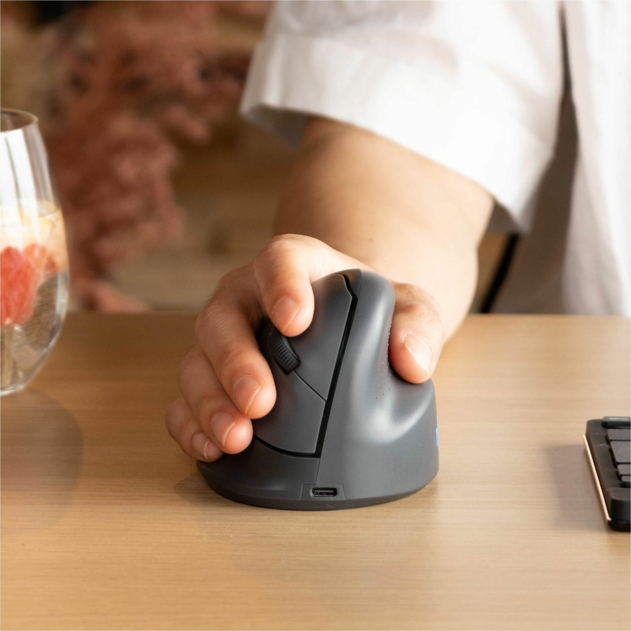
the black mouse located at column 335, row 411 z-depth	37.5 centimeters
